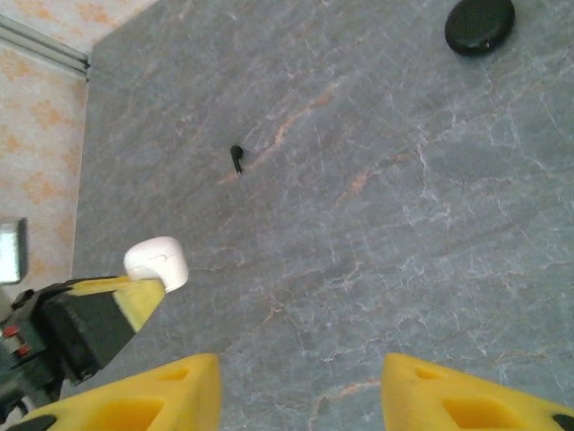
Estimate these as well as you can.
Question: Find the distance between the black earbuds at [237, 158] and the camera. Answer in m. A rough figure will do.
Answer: Looks like 0.45 m.

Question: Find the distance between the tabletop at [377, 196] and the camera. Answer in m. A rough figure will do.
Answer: Looks like 0.34 m.

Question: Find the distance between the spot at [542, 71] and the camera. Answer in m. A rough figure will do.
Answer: Looks like 0.28 m.

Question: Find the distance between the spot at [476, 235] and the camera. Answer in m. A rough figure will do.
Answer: Looks like 0.29 m.

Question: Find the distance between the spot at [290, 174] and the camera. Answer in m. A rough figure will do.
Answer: Looks like 0.41 m.

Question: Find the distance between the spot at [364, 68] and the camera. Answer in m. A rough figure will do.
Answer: Looks like 0.37 m.

